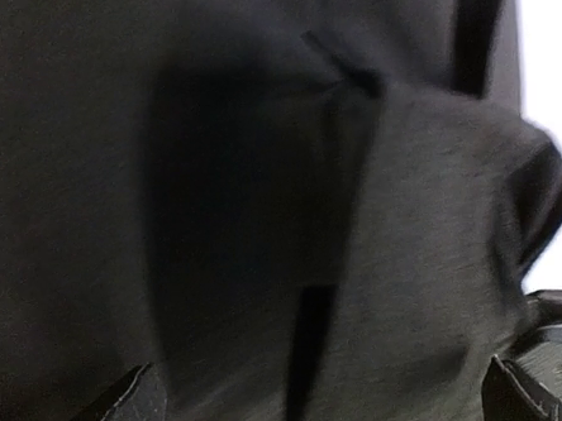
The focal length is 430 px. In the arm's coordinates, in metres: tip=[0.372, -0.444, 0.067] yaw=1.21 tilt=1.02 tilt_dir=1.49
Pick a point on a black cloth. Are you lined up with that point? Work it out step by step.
Black cloth: pixel (106, 221)
Spot straight below the gripper: (323, 392)
Gap right in the image ≈ -0.021 m
Gap up in the image ≈ 0.040 m
Image right, in the arm's axes = (cos(yaw), sin(yaw)) = (cos(1.21), sin(1.21)) = (0.353, 0.936)
Image up, in the arm's axes = (-sin(yaw), cos(yaw)) = (-0.936, 0.353)
Move = gap right · image right + gap up · image up = -0.021 · (0.353, 0.936) + 0.040 · (-0.936, 0.353) = (-0.045, -0.006) m
New position = tip + move = (0.372, -0.444) + (-0.045, -0.006) = (0.327, -0.450) m
Distance to move = √((-0.045)² + (-0.006)²) = 0.045 m
Lined up (within 0.02 m)? 0.045 ≥ 0.02, so no
